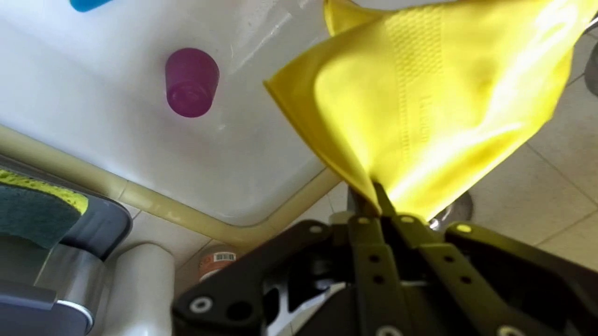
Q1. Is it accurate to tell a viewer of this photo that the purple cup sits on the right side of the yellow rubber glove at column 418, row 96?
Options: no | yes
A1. no

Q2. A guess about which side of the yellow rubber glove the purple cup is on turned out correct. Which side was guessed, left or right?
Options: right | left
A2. left

